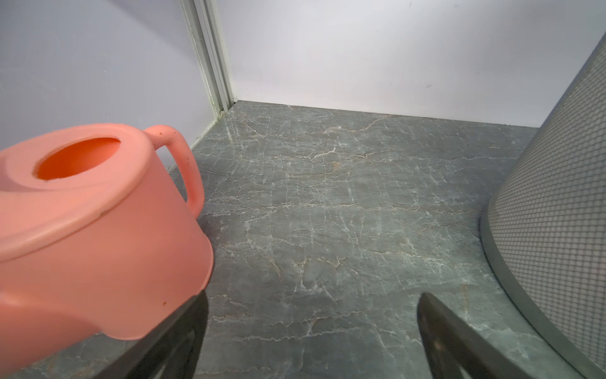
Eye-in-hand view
> Suppose the photo is turned upside down. Does the pink handle seen at [163, 135] end up nearer the bottom than the pink watering can seen at [106, 249]?
A) no B) yes
B)
> Viewed in portrait after an anticlockwise quarter-turn, does the pink watering can seen at [106, 249] lie toward the bottom or top?
A) top B) bottom
B)
> If this photo were converted to a disparity image with closer points shown lighter, which would be lighter, the pink watering can seen at [106, 249] or the pink handle seen at [163, 135]?
A) the pink watering can B) the pink handle
A)
> Would a rightward sideways sweep of the gripper, in the camera's view, be the direction that could clip the pink handle seen at [163, 135]?
A) no B) yes
A)
> If you spun the picture half a turn, which of the pink watering can seen at [106, 249] or the pink handle seen at [163, 135] would sit higher in the frame?
A) the pink handle B) the pink watering can
B)
> With a depth crop keeping only points farther than some threshold, which of the pink handle seen at [163, 135] or the pink watering can seen at [106, 249] could be kept while the other is removed?
A) the pink watering can B) the pink handle
B)
